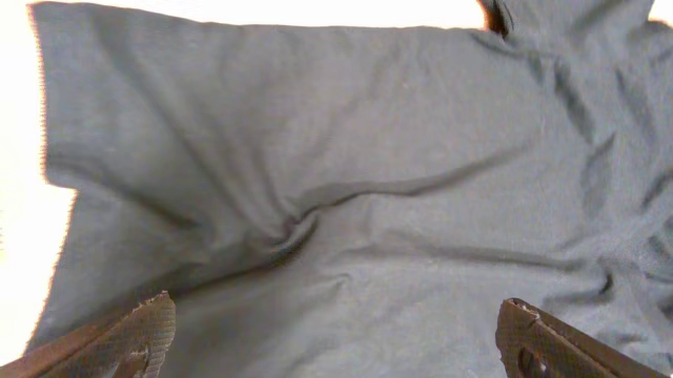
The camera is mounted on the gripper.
- In the direction the gripper is pointing, how far off is the black fabric located at [351, 180]? Use cm. A rough figure will do.
- approximately 20 cm
